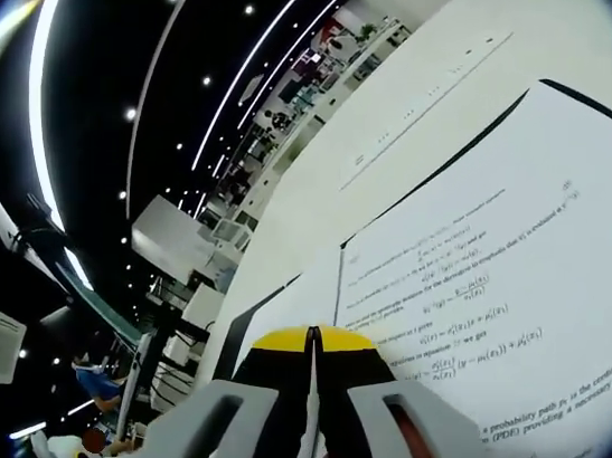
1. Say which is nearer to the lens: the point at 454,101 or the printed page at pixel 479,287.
The printed page at pixel 479,287
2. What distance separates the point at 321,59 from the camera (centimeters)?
389.8 centimeters
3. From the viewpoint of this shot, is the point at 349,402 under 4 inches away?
Yes
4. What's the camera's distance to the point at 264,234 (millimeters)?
603 millimeters
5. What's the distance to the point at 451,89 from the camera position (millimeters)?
184 millimeters
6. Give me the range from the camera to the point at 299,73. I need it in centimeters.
407.2 centimeters
